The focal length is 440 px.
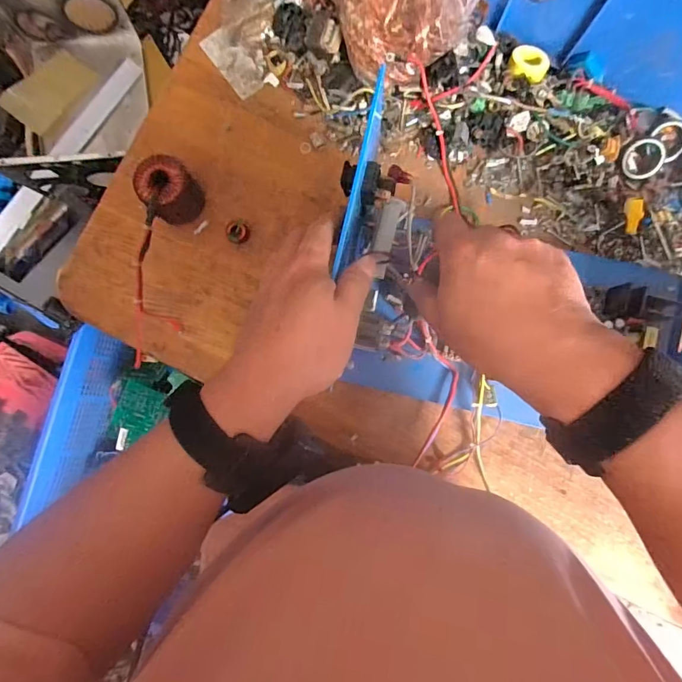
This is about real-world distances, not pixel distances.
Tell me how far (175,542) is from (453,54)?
0.57m

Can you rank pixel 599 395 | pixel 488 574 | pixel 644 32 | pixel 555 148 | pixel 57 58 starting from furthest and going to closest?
pixel 57 58, pixel 555 148, pixel 644 32, pixel 488 574, pixel 599 395

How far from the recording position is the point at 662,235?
1.818 ft

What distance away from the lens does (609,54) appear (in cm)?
51.0

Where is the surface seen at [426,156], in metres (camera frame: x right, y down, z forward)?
(0.111, -0.241, 0.575)

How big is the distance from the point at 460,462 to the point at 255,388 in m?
0.38

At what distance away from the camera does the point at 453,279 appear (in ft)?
0.82

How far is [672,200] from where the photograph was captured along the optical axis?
55.1 cm

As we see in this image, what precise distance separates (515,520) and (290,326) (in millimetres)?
202

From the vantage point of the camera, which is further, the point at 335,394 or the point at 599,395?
the point at 335,394

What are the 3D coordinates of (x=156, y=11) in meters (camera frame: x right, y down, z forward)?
(-0.383, -0.686, 0.918)

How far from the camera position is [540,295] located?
235 mm

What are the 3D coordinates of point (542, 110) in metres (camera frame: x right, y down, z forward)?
(0.243, -0.278, 0.532)

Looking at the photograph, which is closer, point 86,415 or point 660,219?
point 660,219

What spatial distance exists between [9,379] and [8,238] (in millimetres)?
483

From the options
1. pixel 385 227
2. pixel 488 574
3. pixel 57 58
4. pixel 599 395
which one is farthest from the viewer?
pixel 57 58

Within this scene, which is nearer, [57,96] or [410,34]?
[410,34]

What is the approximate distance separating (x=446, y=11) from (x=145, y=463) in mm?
529

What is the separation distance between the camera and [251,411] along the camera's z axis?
0.24 metres

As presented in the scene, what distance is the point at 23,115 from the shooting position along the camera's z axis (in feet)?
2.90

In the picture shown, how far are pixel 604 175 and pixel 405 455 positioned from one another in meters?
0.43

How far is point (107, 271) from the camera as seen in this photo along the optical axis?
0.59 metres

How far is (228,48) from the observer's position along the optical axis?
1.937 ft
